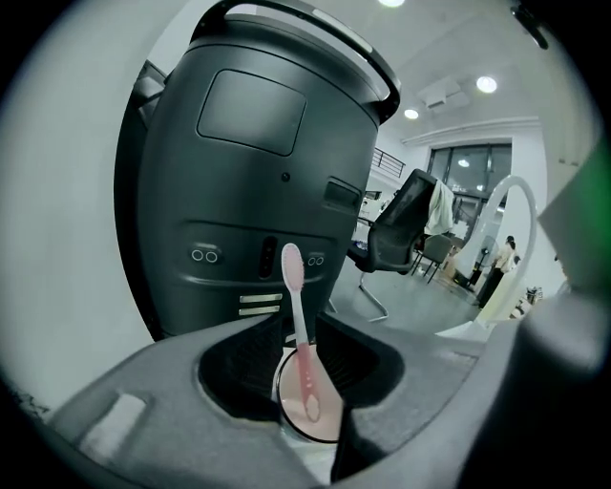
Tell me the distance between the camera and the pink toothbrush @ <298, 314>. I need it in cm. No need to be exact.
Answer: 11 cm
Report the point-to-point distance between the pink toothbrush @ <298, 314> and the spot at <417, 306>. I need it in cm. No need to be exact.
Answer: 190 cm
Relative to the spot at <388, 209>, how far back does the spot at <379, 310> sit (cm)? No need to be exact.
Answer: 39 cm
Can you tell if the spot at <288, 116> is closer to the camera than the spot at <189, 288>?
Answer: yes
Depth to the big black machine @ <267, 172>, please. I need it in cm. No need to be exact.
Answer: 22 cm
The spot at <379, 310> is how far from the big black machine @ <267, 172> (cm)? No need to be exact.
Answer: 132 cm
